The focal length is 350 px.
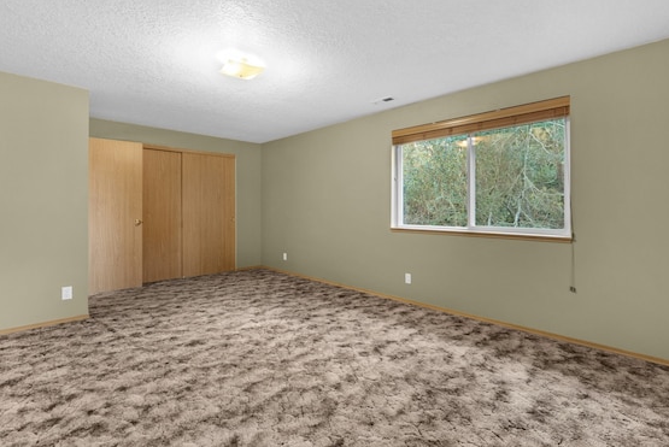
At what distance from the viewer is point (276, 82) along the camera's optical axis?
3.48 meters

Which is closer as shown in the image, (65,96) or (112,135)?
(65,96)

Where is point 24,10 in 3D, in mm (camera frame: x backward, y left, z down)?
(-2174, 1967, -1353)

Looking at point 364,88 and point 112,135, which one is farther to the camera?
point 112,135

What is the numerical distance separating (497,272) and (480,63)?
6.44ft

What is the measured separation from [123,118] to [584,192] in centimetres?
551

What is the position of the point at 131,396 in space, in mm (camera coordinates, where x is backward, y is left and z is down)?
(-2066, 1218, 1043)

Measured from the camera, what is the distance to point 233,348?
283 centimetres

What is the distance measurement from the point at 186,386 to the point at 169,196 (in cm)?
406

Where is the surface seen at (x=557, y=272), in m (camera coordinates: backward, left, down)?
(-3.13, -1.97, 0.44)

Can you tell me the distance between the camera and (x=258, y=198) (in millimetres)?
6657

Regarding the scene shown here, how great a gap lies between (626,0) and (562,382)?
95.0 inches

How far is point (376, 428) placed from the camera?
181 cm

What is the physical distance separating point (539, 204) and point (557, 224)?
246 mm

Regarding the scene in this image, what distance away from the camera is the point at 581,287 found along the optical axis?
9.85 ft

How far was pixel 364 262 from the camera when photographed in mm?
4818

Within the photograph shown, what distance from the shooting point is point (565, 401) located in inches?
82.8

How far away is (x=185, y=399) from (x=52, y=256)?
2439mm

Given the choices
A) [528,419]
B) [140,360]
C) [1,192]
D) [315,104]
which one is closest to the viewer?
[528,419]

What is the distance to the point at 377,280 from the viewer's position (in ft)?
15.2

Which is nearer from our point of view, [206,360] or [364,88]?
[206,360]

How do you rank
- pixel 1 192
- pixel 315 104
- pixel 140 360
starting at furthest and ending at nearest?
pixel 315 104 → pixel 1 192 → pixel 140 360

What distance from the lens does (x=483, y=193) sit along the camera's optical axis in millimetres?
3754
